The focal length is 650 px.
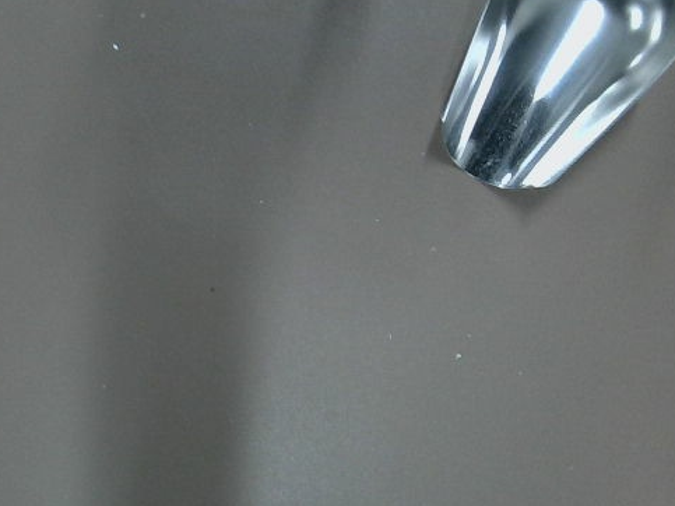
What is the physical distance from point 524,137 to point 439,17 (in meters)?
0.076

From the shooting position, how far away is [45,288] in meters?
0.350

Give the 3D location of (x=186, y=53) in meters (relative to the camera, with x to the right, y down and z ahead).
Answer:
(-0.080, -0.106, 0.342)

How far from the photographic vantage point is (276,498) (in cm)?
36.3

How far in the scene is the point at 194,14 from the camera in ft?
1.117

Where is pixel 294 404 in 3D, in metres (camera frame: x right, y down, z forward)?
(-0.024, 0.085, 0.359)

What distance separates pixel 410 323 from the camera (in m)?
0.357

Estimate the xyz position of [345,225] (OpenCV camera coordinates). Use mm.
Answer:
(4, -15, 351)

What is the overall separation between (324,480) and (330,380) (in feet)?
0.190

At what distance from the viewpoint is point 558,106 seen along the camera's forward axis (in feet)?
1.099

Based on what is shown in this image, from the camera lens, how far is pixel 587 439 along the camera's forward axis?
1.196 feet

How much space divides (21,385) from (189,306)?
4.21 inches

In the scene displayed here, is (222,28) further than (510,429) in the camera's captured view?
No

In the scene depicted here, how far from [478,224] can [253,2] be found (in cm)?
16.7

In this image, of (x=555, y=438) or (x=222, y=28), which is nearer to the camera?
(x=222, y=28)

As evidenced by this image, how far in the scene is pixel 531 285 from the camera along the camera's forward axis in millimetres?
357

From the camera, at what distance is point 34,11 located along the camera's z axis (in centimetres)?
33.8

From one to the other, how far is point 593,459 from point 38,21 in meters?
0.385

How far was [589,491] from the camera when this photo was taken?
0.367 meters

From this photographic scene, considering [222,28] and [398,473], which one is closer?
[222,28]

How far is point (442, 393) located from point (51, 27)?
29.0 centimetres
